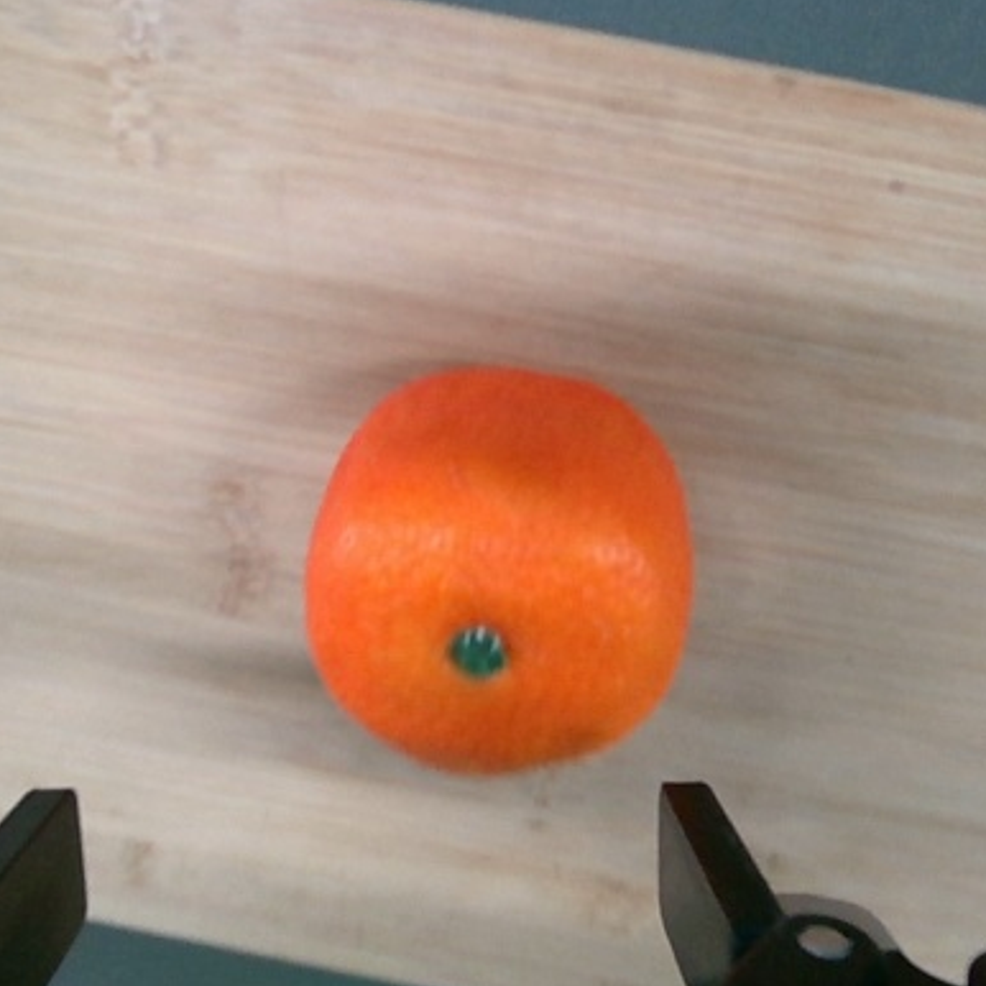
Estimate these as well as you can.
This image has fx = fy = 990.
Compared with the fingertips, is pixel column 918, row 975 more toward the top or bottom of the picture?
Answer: bottom
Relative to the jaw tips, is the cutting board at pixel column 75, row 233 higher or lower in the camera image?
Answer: higher
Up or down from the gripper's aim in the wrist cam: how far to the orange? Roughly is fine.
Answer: up by 5 cm
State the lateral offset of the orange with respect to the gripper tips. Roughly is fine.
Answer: right by 2 cm
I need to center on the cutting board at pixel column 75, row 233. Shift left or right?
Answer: left
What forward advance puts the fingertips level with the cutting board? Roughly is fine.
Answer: about 3 cm
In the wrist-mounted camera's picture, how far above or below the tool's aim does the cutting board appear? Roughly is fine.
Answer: up by 11 cm
